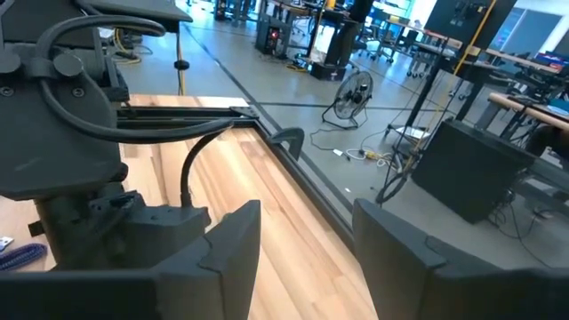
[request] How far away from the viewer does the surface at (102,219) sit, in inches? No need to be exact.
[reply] 7 inches
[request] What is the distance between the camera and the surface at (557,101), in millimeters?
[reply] 2240 millimeters
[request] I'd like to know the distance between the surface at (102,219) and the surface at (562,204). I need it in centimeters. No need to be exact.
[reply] 293 centimeters
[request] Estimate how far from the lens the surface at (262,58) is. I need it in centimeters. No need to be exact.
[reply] 473 centimeters
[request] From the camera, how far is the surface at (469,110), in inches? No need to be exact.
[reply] 112 inches
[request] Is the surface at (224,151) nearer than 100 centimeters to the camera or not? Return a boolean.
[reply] true
